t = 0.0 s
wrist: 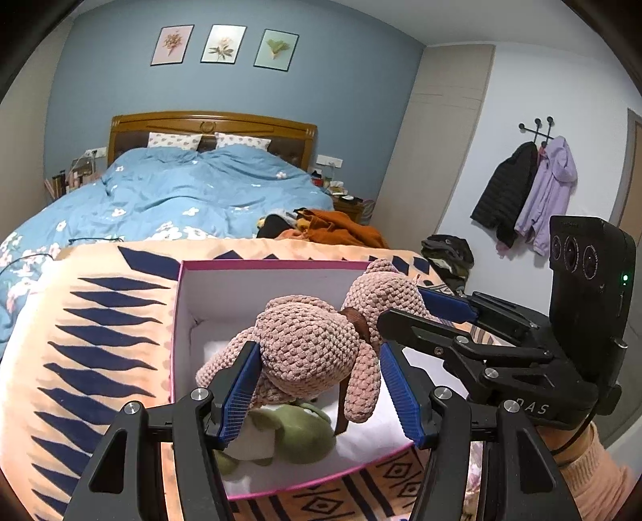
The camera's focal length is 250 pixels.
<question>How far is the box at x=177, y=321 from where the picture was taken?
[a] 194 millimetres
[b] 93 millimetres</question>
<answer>a</answer>
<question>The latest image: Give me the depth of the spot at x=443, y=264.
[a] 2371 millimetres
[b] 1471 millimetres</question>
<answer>b</answer>
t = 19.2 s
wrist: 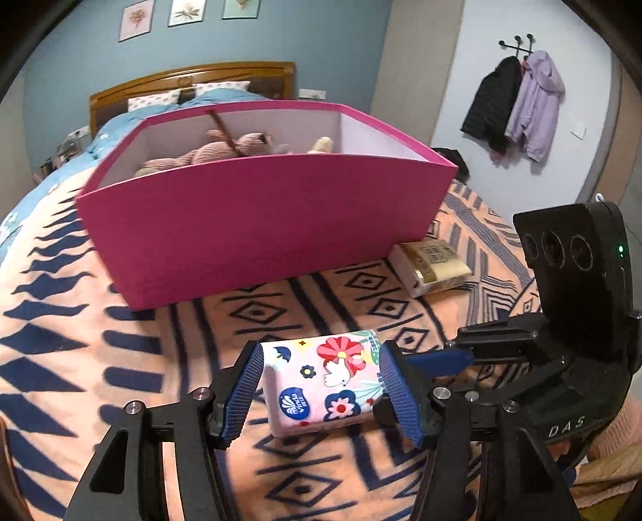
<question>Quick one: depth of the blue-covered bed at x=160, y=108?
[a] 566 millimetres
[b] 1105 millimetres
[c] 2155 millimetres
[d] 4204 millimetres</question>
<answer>b</answer>
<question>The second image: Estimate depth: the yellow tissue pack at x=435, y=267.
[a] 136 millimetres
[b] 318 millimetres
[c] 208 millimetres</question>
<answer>c</answer>
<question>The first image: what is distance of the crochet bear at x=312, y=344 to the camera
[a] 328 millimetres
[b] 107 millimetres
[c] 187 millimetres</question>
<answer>b</answer>
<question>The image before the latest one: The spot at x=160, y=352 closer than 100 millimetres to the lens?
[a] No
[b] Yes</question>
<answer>a</answer>
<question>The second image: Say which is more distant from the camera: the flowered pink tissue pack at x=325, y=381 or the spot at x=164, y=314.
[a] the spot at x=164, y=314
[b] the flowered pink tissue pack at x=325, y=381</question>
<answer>a</answer>
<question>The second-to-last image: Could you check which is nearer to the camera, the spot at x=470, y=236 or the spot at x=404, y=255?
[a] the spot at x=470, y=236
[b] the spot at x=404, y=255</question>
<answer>b</answer>
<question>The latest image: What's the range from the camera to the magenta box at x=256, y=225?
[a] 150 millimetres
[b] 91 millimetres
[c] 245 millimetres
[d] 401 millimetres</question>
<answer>a</answer>
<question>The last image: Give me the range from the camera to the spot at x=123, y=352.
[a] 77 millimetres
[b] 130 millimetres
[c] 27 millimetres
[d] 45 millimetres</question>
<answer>b</answer>
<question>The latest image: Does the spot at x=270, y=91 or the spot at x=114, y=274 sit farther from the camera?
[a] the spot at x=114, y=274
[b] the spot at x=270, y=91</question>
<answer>b</answer>
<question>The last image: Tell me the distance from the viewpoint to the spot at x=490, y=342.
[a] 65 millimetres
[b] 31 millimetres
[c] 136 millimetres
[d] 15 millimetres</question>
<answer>c</answer>
